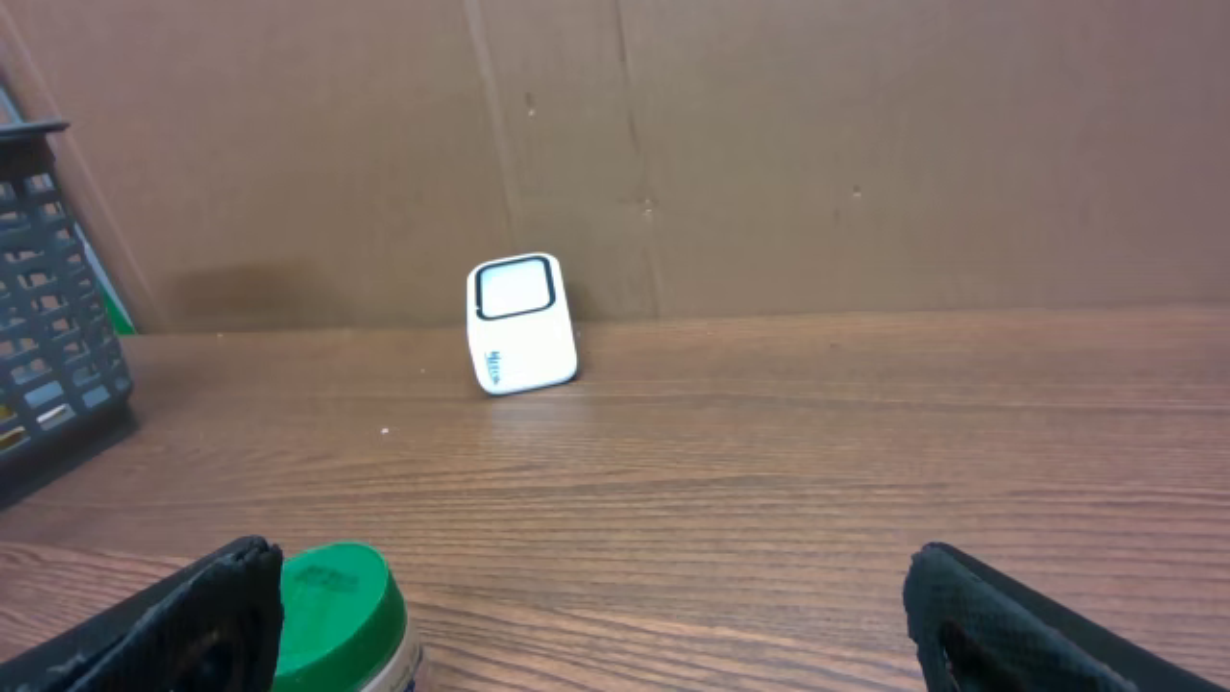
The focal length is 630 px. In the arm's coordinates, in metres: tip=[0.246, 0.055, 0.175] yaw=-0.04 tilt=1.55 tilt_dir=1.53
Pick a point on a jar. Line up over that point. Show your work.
Jar: at (337, 614)
Where the gripper would land: below the picture
Offset right in the picture ≈ -0.121 m
Offset up in the picture ≈ 0.097 m
Picture right, in the arm's axes = (cos(yaw), sin(yaw)) = (cos(-0.04), sin(-0.04)) = (0.999, -0.040)
Picture up, in the arm's axes = (-sin(yaw), cos(yaw)) = (0.040, 0.999)
Move = offset right × picture right + offset up × picture up = -0.121 × (0.999, -0.040) + 0.097 × (0.040, 0.999) = (-0.117, 0.102) m
Target = tip + move = (0.246, 0.055) + (-0.117, 0.102) = (0.129, 0.157) m
Length of the move = √((-0.117)² + 0.102²) = 0.155 m
Lined up before the move (within 0.02 m)? 0.155 ≥ 0.02, so no
